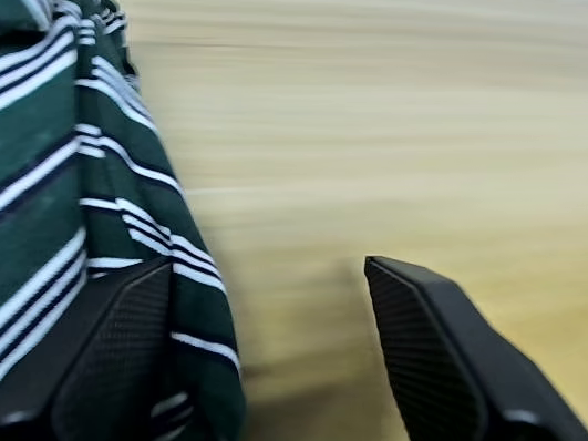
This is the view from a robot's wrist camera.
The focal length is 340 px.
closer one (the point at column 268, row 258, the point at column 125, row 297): the point at column 125, row 297
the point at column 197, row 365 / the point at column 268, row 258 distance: 4.1cm
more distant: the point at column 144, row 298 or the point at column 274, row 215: the point at column 274, row 215
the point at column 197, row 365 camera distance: 8.1cm
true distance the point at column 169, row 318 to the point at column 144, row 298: 1.4cm
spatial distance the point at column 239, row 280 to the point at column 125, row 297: 4.1cm
